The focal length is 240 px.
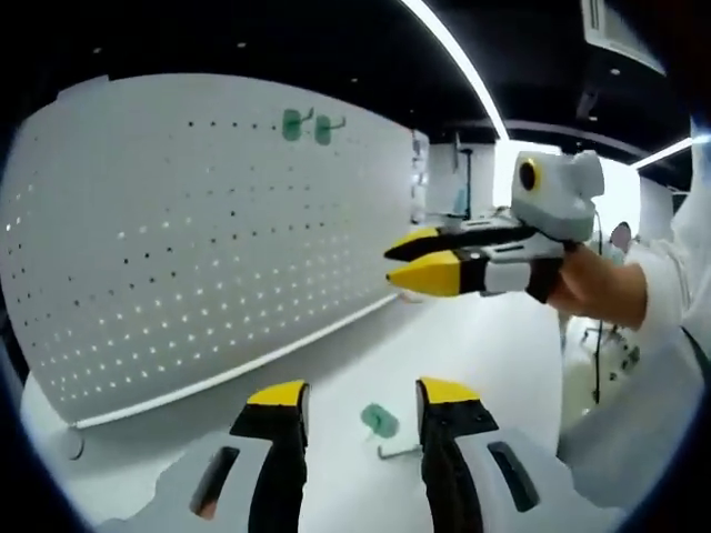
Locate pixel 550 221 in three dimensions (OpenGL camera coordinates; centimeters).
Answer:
(13.6, 3.6, -12.5)

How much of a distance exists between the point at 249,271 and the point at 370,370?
7.83 inches

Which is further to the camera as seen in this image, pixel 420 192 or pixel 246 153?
pixel 420 192

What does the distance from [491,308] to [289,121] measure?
512mm

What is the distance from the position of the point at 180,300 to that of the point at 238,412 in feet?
0.458

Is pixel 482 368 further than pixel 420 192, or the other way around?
pixel 420 192

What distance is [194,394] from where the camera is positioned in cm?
21.4

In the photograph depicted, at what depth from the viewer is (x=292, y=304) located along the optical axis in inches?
12.51

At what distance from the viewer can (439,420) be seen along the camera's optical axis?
0.229 feet

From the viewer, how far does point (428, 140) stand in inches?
177.73

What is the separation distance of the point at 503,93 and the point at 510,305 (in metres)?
3.977

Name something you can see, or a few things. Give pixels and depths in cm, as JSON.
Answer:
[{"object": "white pegboard", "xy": [210, 233], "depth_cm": 21.2}, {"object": "bench", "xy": [489, 355], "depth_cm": 30.9}, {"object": "loose green hook assembly", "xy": [381, 421], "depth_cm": 21.0}]

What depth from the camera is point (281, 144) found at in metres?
0.245

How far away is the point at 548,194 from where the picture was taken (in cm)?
12.0

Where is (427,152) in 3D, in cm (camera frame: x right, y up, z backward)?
(148.9, 259.4, -453.8)

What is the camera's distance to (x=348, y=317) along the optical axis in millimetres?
415

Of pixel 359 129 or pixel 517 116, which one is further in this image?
pixel 517 116

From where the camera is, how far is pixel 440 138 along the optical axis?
172.85 inches
